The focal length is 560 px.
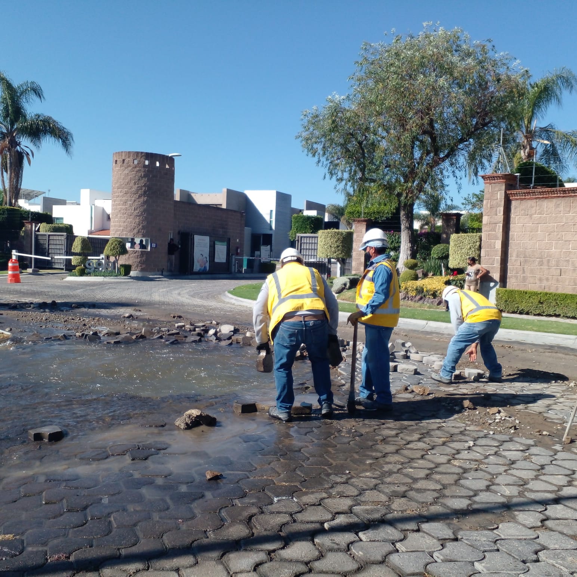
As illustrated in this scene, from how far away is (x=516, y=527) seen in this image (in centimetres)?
338

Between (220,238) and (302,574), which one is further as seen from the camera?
(220,238)

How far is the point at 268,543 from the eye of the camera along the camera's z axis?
3.06 meters

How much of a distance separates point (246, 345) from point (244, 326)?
3.14 meters

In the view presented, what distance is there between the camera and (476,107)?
2239 cm

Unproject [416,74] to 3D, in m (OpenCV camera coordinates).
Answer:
(5.07, -8.50, 22.19)

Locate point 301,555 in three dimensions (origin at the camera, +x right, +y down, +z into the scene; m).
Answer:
(0.07, 1.41, 2.96)

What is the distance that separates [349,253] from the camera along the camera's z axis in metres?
27.6

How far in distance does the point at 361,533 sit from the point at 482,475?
4.65ft

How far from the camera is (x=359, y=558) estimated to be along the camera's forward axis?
295 centimetres

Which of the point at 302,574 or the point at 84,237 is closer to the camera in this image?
the point at 302,574

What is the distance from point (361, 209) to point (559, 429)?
1035 inches

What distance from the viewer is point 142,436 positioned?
4.83m

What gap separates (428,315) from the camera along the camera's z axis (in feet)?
49.4

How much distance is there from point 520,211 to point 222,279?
1892 cm

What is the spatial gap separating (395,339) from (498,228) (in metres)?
7.51

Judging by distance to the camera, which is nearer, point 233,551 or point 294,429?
point 233,551

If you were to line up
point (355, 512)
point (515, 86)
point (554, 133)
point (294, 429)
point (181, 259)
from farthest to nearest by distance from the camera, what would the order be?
point (181, 259) > point (554, 133) > point (515, 86) > point (294, 429) > point (355, 512)

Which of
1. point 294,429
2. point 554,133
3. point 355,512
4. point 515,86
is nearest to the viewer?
point 355,512

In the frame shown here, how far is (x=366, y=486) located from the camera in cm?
391

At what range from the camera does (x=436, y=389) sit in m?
6.96

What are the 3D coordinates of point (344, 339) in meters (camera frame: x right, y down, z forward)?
(1.09, 1.00, 10.90)

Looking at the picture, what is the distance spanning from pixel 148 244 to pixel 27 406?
90.6 ft
